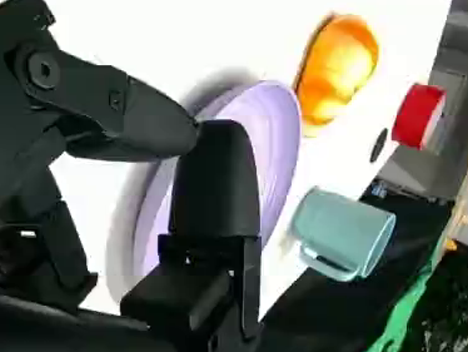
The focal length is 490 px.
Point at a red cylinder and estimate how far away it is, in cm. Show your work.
Position in the image: (421, 117)
Endpoints: (404, 145), (432, 85)
Size in pixels = √((432 − 404)² + (145 − 85)²) = 66 px
True size ≈ 10.0 cm
Depth = focal length × true size ÷ size in pixels = 490 × 10.0 ÷ 66 = 74.2 cm
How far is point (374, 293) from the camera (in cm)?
106.1
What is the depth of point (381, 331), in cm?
100.6
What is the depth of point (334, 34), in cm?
40.7
